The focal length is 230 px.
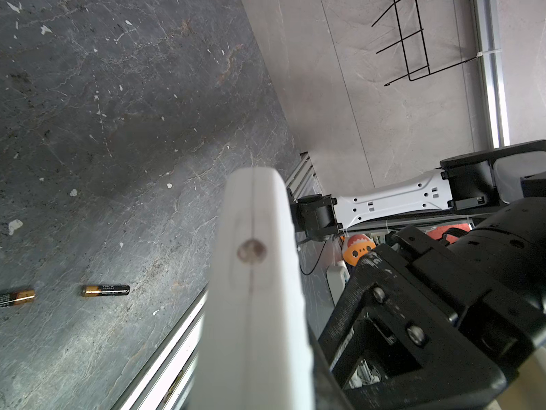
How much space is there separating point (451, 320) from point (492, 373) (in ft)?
0.06

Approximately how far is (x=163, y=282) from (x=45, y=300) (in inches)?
4.58

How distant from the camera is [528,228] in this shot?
14.1 centimetres

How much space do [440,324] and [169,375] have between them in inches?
12.74

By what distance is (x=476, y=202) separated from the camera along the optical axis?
376mm

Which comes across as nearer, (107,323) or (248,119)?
(107,323)

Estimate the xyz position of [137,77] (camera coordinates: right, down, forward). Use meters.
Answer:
(-0.195, -0.171, 0.316)

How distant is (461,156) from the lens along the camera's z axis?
1.267 ft

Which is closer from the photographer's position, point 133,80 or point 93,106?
point 93,106

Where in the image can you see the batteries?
(105, 290)

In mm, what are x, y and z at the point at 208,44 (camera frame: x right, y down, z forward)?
(-132, -308, 453)

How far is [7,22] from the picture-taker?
0.21 m

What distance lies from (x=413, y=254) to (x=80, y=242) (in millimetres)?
301

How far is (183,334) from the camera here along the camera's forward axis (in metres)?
0.32

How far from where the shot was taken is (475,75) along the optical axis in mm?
526

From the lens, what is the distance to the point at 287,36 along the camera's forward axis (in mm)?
634

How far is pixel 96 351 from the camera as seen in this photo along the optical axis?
0.788 ft

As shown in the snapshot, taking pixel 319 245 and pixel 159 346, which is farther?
pixel 319 245
